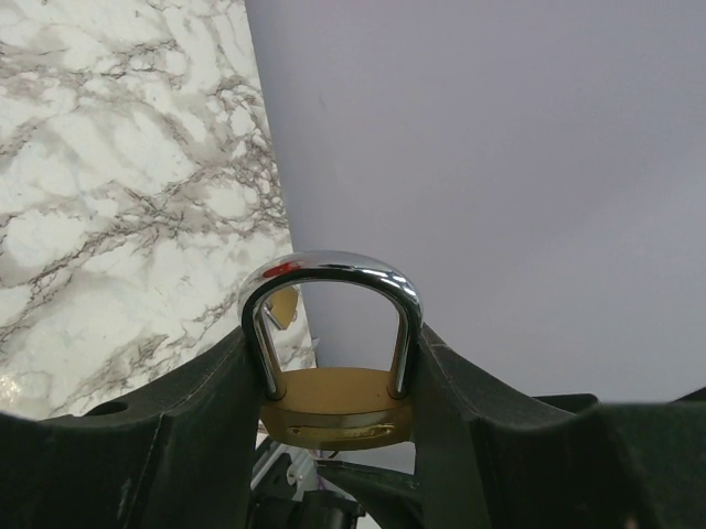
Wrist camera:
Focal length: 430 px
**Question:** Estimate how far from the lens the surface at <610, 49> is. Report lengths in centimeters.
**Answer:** 53.7 centimeters

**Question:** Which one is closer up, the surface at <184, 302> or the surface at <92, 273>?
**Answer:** The surface at <92, 273>

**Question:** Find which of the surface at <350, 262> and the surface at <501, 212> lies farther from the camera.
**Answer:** The surface at <501, 212>

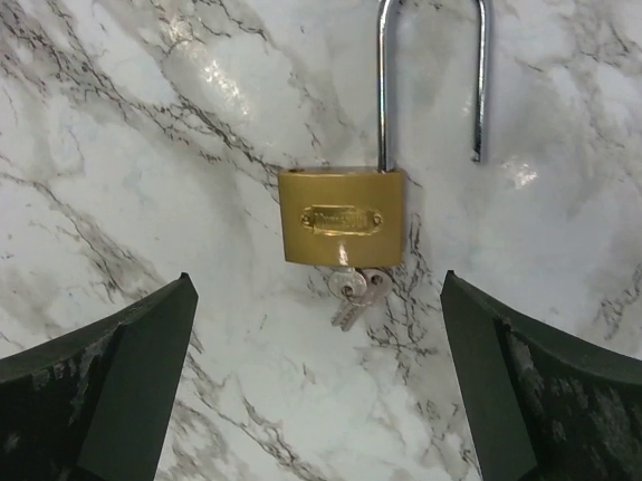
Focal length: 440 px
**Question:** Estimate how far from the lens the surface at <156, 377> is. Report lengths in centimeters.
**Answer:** 12.1 centimeters

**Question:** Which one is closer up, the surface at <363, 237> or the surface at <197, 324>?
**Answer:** The surface at <363, 237>

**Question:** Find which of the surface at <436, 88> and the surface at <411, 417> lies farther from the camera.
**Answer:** The surface at <411, 417>

